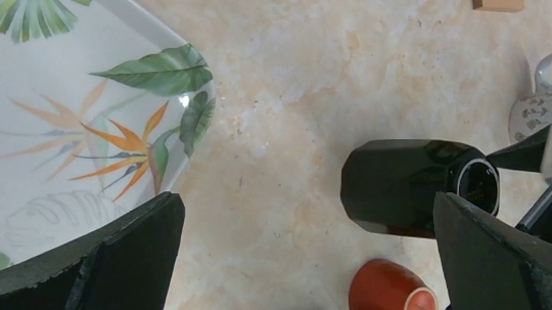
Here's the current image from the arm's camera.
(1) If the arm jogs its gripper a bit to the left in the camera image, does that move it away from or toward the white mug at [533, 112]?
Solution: away from
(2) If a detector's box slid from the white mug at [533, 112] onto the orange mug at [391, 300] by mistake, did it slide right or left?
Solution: left
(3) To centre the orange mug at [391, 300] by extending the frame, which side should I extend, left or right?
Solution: right
